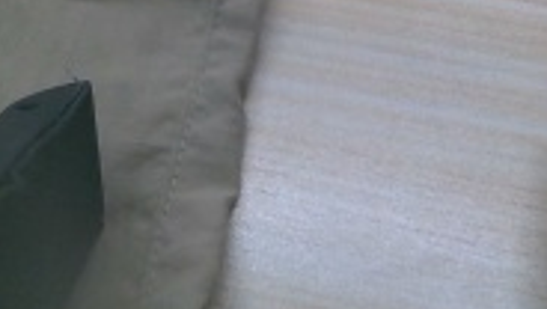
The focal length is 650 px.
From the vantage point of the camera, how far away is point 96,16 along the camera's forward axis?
0.13 metres

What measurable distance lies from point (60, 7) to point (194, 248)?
58 millimetres

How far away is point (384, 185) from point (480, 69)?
3.0 cm

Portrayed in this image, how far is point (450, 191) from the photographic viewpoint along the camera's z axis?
4.48 inches

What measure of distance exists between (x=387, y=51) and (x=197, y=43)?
0.04 meters

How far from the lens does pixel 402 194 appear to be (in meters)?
0.11

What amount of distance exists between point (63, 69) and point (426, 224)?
2.76 inches

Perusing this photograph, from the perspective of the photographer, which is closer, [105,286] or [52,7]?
[105,286]

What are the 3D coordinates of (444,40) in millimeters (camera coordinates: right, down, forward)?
(34, -23, 125)

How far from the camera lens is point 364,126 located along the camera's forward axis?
118 mm

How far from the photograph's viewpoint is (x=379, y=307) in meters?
0.11

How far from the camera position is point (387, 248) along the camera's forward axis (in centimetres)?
11.1

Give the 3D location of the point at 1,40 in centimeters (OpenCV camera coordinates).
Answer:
(-5.4, -2.3, 12.7)

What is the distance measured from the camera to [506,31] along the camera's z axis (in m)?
0.12

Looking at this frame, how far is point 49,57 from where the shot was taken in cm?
12.1

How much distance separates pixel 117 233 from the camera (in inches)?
3.94

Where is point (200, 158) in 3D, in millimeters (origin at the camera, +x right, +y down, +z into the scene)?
(-13, 1, 116)

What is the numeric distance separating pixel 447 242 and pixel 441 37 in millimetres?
40
